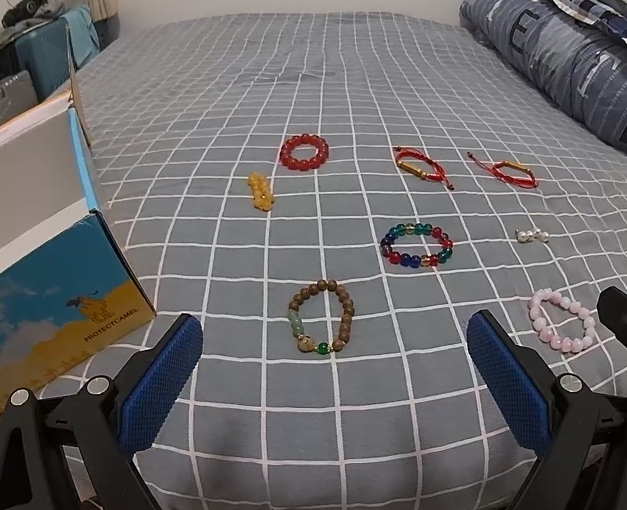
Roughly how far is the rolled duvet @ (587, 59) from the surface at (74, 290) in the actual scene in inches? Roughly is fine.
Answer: 38 inches
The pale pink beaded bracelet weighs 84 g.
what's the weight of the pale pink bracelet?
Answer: 84 g
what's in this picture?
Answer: Several beaded and cord bracelets and a few small trinkets are spread on a grey checked bed sheet, with a cardboard box at the left and blue-padded gripper fingers in front.
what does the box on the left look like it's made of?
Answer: printed cardboard
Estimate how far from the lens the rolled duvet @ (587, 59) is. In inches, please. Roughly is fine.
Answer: 18 inches
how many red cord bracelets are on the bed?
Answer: two
